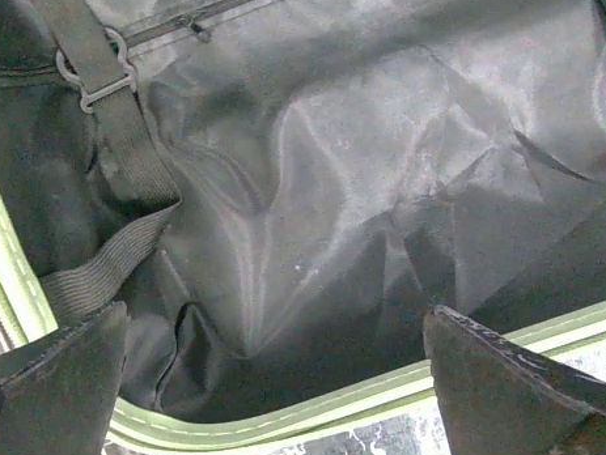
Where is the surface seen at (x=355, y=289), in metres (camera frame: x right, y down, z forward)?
(0.028, 0.034, 0.281)

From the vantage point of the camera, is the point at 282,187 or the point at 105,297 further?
the point at 282,187

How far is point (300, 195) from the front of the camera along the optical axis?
0.28 m

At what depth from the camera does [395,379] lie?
0.22 m

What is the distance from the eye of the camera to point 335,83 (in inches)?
10.99

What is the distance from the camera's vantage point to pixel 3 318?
195mm

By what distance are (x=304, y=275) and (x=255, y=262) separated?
2.8 cm

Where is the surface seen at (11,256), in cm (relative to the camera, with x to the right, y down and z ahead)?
(-11.8, 1.2, 20.0)

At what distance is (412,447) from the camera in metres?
0.34

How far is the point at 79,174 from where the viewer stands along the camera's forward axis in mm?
255

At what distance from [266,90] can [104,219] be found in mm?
111

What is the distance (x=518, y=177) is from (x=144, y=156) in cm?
20.6

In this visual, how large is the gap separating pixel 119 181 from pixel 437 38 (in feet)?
0.62

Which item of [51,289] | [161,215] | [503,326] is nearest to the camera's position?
[51,289]

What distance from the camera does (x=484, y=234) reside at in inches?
10.92

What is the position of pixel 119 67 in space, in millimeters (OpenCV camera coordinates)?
(-101, -88, 280)

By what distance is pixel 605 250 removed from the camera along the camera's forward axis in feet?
0.84

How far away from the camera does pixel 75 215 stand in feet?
0.79

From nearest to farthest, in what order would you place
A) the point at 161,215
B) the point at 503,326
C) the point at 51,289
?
the point at 51,289
the point at 503,326
the point at 161,215

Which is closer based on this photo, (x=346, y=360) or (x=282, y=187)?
(x=346, y=360)

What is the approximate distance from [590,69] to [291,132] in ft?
0.54

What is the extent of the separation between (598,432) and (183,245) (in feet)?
0.79

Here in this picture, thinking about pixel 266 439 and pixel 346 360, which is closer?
pixel 266 439
